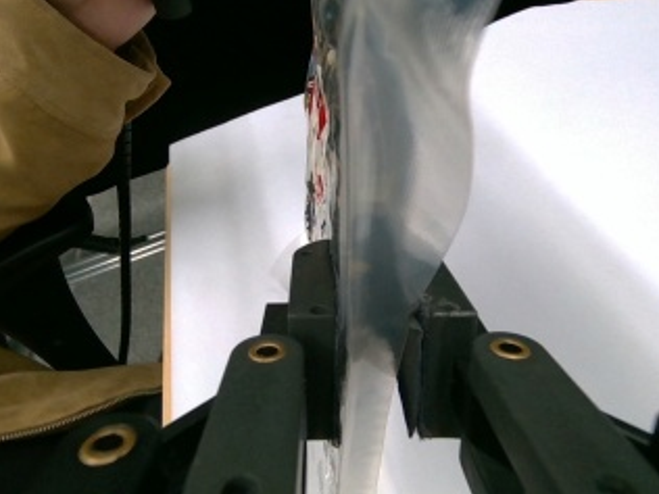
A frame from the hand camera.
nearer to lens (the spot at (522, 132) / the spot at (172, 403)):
the spot at (172, 403)
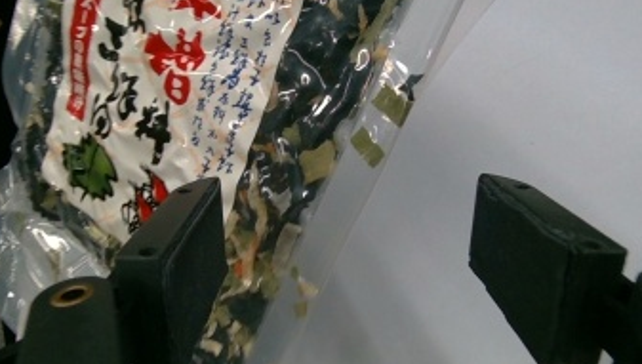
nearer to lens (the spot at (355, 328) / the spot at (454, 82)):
the spot at (355, 328)
